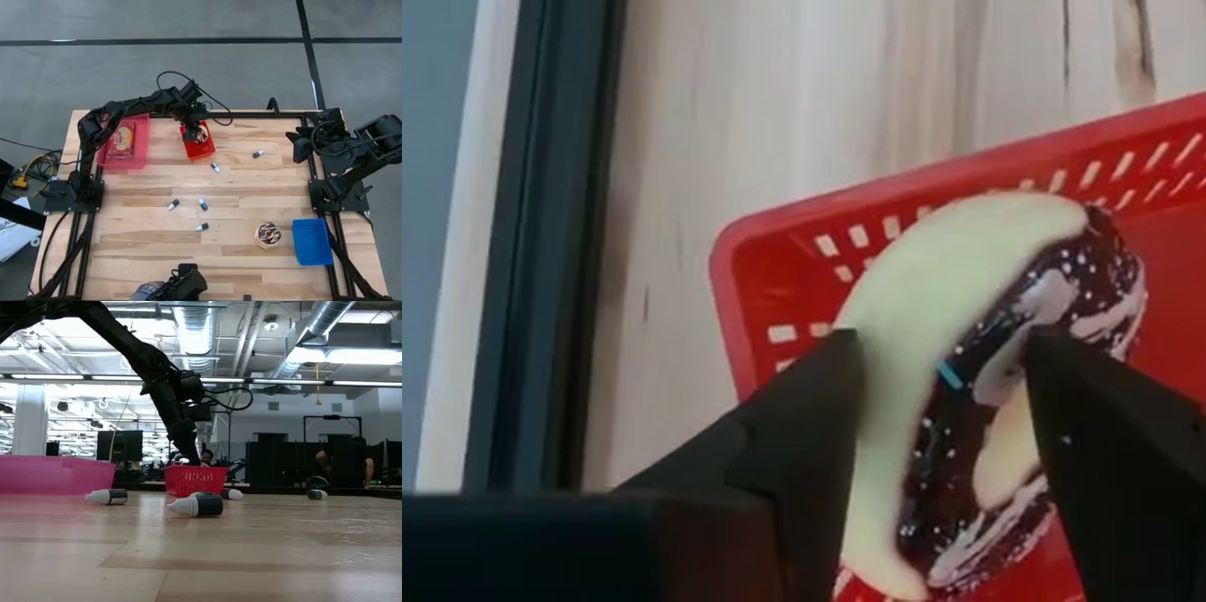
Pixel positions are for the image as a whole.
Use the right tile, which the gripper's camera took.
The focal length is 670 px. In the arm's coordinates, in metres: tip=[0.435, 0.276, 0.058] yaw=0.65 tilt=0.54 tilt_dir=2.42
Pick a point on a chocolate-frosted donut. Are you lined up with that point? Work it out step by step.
Chocolate-frosted donut: at (992, 339)
Going straight down, the gripper lands at: (950, 353)
Gap right in the picture: about 0.006 m
Gap up in the picture: about 0.002 m
Picture right, in the arm's axes = (cos(yaw), sin(yaw)) = (cos(0.65), sin(0.65)) = (0.796, 0.605)
Picture up, in the arm's axes = (-sin(yaw), cos(yaw)) = (-0.605, 0.796)
Move = gap right * picture right + gap up * picture up = 0.006 * (0.796, 0.605) + 0.002 * (-0.605, 0.796) = (0.004, 0.005) m
Target = tip + move = (0.435, 0.276) + (0.004, 0.005) = (0.439, 0.281) m
Length of the move = sqrt(0.004^2 + 0.005^2) = 0.006 m
Lined up (within 0.02 m)? 0.006 < 0.02, so yes
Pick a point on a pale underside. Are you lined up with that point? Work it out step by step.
Pale underside: at (883, 374)
Going straight down, the gripper lands at: (950, 353)
Gap right in the picture: about -0.010 m
Gap up in the picture: about -0.004 m
Picture right, in the arm's axes = (cos(yaw), sin(yaw)) = (cos(0.65), sin(0.65)) = (0.796, 0.605)
Picture up, in the arm's axes = (-sin(yaw), cos(yaw)) = (-0.605, 0.796)
Move = gap right * picture right + gap up * picture up = -0.010 * (0.796, 0.605) + (-0.004) * (-0.605, 0.796) = (-0.006, -0.009) m
Target = tip + move = (0.435, 0.276) + (-0.006, -0.009) = (0.429, 0.267) m
Length of the move = sqrt((-0.006)^2 + (-0.009)^2) = 0.011 m
Lined up (within 0.02 m)? 0.011 < 0.02, so yes
